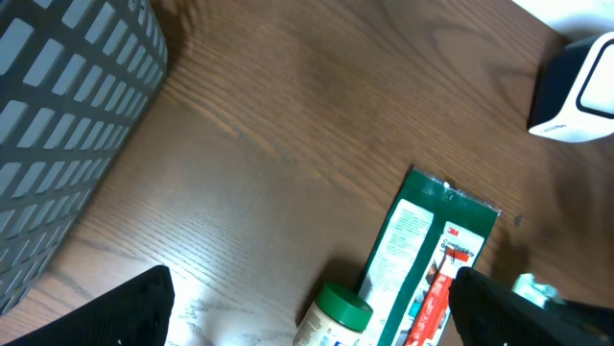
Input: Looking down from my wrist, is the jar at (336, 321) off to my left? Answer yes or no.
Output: No
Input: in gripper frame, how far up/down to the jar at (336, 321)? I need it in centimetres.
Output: The up/down move of the end effector in its own frame that lines it up with the jar at (336, 321) is 22.2 centimetres down.
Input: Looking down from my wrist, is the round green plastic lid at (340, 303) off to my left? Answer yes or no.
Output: No
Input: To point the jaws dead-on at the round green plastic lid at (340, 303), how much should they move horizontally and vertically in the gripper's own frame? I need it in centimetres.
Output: Move the gripper 3.5 centimetres right and 20.6 centimetres down.
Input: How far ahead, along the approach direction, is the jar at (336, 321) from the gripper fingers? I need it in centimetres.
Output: Around 16.3 centimetres to go.
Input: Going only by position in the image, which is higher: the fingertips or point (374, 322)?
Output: The fingertips are higher in the image.
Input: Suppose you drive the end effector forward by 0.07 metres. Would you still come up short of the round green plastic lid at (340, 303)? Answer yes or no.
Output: Yes
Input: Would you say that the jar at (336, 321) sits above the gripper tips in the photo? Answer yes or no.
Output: No.
